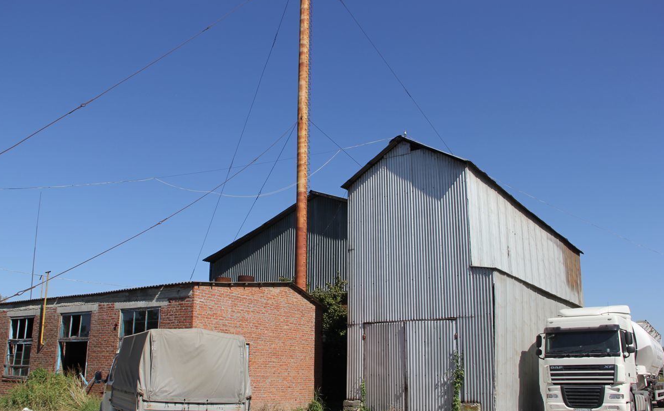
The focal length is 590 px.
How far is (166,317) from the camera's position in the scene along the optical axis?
19.0 m

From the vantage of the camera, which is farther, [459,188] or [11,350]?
[11,350]

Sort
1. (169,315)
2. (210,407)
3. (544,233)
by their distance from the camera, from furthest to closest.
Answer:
(544,233) → (169,315) → (210,407)

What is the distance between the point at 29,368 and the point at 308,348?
1144 centimetres

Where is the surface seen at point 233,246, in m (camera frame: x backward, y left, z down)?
(-31.08, 5.25, 2.20)

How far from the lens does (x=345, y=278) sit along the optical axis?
26.3 meters

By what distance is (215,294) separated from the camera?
19020mm

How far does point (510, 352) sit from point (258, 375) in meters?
8.49

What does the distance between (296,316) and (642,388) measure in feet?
39.9

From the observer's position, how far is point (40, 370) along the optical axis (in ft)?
73.3

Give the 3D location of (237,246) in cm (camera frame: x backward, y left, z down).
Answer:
(-3104, 501, 220)

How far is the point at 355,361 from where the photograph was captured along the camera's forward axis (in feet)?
71.3

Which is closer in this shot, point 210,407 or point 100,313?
point 210,407

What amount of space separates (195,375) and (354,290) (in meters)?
11.0

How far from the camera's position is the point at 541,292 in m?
23.5

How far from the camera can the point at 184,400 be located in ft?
38.8

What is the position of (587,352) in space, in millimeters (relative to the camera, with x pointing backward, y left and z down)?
(-18126, -7821, 4527)

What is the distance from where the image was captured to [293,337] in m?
21.5

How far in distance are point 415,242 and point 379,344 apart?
3896 millimetres

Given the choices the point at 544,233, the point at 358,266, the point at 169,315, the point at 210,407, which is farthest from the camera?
the point at 544,233

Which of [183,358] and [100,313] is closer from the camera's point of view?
[183,358]

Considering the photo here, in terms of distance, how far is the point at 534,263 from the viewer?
87.0 ft

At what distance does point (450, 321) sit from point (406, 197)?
16.2ft
